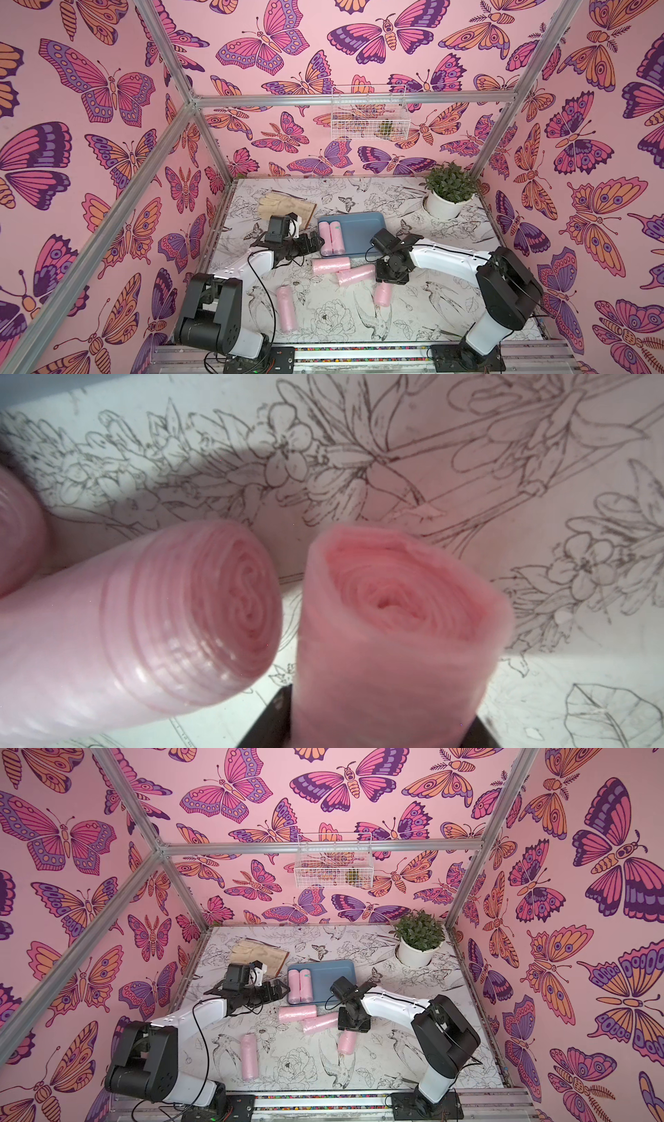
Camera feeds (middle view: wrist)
The planar move that aligns the end effector with the held roll @ (146, 626) is 50 mm to the left and 44 mm up.
The distance from the camera to the held roll @ (146, 626) is 63 mm.
